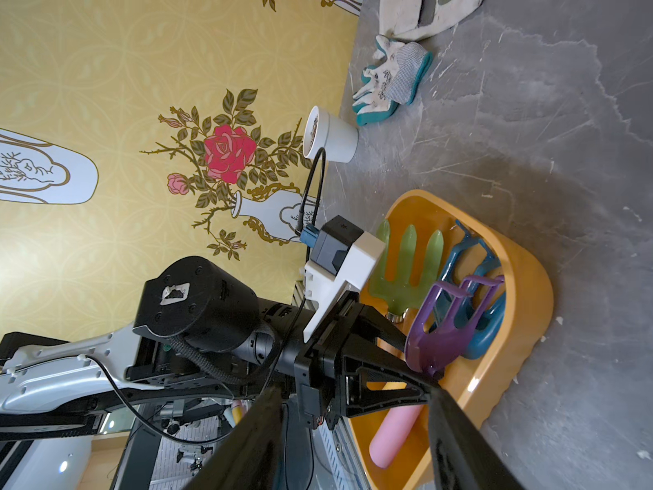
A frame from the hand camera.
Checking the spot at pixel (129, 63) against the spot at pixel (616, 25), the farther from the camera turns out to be the spot at pixel (129, 63).
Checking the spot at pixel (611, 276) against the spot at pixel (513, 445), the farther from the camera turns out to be the spot at pixel (513, 445).
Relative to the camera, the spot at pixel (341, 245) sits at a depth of 8 inches.
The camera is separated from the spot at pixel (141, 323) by 8 inches.
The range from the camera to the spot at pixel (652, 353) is 5 inches.
